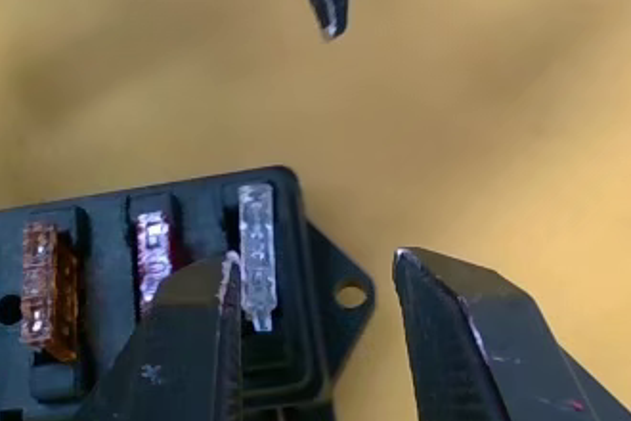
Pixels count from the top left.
### To slide the red fuse at <50, 265> toward the centre of the photo, which side of it should I push, left or right? Return JSON.
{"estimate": "left"}

### Sweeping the grey fuse at <259, 268> closer to the red fuse at <50, 265>: fingers go on which side of the grey fuse at <259, 268>, right or left, in the camera view? Return JSON.
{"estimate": "right"}

